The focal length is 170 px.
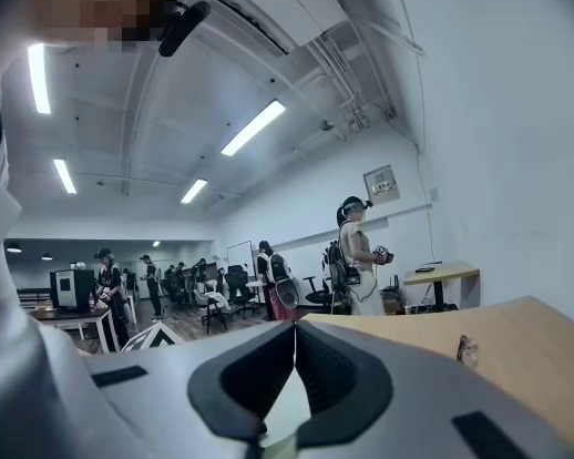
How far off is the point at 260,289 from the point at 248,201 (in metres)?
2.36

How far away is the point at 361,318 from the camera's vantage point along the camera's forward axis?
2.224 ft

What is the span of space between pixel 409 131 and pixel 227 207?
16.151ft

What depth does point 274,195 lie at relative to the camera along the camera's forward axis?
381.0 cm

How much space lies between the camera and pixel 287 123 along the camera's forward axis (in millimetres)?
2658

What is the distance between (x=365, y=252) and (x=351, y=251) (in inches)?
4.71

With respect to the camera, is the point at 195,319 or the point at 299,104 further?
the point at 195,319

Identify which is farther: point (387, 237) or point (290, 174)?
point (290, 174)

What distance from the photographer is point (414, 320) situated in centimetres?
49.0

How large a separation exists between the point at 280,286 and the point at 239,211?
2.94m

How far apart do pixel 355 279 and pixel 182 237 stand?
16.778 feet

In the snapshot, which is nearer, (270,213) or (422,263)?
(422,263)

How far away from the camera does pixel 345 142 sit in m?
2.77

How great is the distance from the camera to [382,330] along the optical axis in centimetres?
50.3

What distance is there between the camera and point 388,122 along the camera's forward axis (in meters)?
2.25

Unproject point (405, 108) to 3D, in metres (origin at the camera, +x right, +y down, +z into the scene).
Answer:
(1.579, -1.672, 1.693)

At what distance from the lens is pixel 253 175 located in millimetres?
4043

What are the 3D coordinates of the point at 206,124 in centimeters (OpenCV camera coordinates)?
(-139.9, -182.3, 250.6)

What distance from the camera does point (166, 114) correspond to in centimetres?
208.5

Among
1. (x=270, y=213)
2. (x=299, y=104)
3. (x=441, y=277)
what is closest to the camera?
(x=441, y=277)

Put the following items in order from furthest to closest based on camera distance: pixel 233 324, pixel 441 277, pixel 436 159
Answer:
pixel 233 324 > pixel 436 159 > pixel 441 277

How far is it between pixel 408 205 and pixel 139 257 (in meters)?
7.48

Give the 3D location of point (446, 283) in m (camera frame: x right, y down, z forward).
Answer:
(2.190, 0.726, 1.690)
